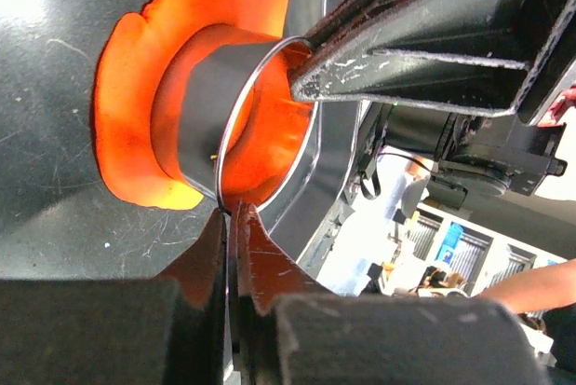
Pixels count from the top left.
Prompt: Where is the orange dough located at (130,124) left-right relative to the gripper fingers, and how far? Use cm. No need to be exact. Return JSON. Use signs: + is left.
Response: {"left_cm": 3}

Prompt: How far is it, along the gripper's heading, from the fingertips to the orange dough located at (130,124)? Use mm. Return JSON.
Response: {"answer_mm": 14}

